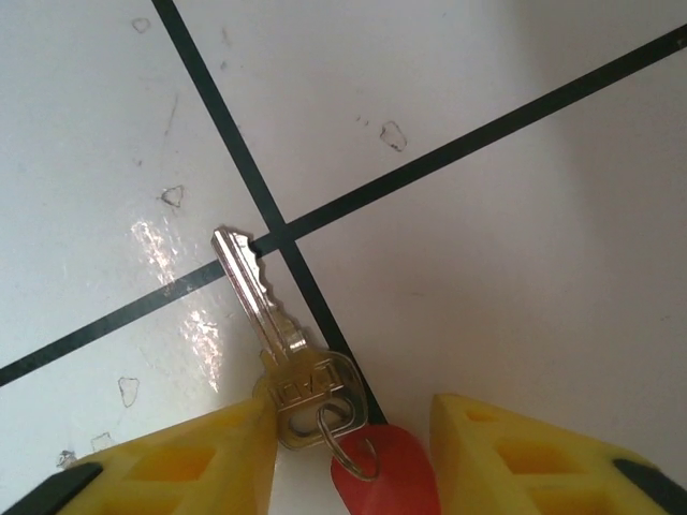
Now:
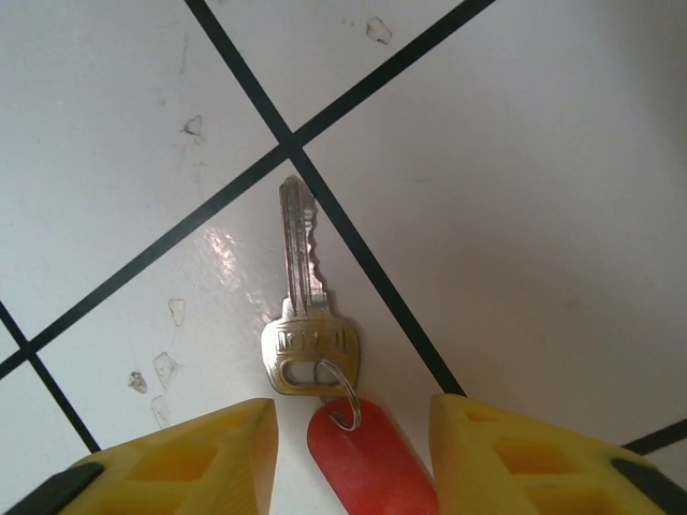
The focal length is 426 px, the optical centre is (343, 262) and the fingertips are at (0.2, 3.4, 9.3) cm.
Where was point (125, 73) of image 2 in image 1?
[96, 121]
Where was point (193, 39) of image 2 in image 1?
[185, 101]
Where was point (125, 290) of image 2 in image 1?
[65, 361]
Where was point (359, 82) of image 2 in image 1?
[366, 183]
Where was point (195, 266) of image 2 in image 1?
[156, 346]
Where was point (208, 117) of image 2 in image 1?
[192, 189]
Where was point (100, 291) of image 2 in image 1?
[35, 357]
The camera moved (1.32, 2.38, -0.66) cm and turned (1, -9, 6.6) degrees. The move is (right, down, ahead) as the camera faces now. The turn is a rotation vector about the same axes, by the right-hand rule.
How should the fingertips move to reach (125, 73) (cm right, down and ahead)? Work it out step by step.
In image 1: (96, 121)
Lens distortion: small
With the camera's turn undone = (96, 121) rotated by (-1, 9, -6.6) degrees = (167, 163)
Parallax in y = 163 - 73 = 90 px
Pixels from centre = 163 - 262 = -99 px
Depth = (focal length * move down - pixels from centre * move ahead) / parallax = (426 * 2.38 - (-99) * (-0.66)) / 90 = (1013.88 - 65.34) / 90 = 948.54 / 90 = 10.5 cm
Right of the camera = (x - centre x) * depth / focal length = (125 - 343) * 10.5 / 426 = -5.4 cm
Down from the camera = (y - centre y) * depth / focal length = (73 - 262) * 10.5 / 426 = -4.7 cm
From the fingertips = (right, down, depth) - fingertips = (-5.4, -4.7, 10.5) - (0.2, 3.4, 9.3) = (-5.6, -8.1, 1.2) cm
Would the fingertips close on that exact spot? no
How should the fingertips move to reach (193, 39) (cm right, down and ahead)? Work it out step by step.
In image 1: (185, 101)
Lens distortion: small
With the camera's turn undone = (185, 101) rotated by (-1, 9, -6.6) degrees = (242, 131)
Parallax in y = 131 - 39 = 92 px
Pixels from centre = 131 - 262 = -131 px
Depth = (focal length * move down - pixels from centre * move ahead) / parallax = (426 * 2.38 - (-131) * (-0.66)) / 92 = (1013.88 - 86.46) / 92 = 927.42 / 92 = 10.1 cm
Right of the camera = (x - centre x) * depth / focal length = (193 - 343) * 10.1 / 426 = -3.6 cm
Down from the camera = (y - centre y) * depth / focal length = (39 - 262) * 10.1 / 426 = -5.3 cm
From the fingertips = (right, down, depth) - fingertips = (-3.6, -5.3, 10.1) - (0.2, 3.4, 9.3) = (-3.8, -8.7, 0.8) cm
Would the fingertips close on that exact spot? no
